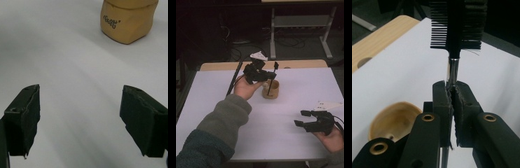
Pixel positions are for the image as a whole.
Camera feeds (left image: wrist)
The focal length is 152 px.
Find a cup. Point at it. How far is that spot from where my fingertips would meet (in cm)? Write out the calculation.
Where the fingertips would meet: pixel (77, 95), depth ≈ 11.2 cm
Cup: pixel (127, 19), depth ≈ 21.5 cm
Forward = object depth - fingertip depth = 21.5 - 11.2 = 10.3 cm
Right of the fingertips ≈ 8.0 cm
Down from the fingertips ≈ -10.1 cm
Total distance = √(forward² + right² + down²) = √(10.3² + 8.0² + (-10.1)²) = 16.5 cm
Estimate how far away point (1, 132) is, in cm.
6.3
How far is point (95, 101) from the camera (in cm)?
18.9
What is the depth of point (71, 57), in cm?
24.7
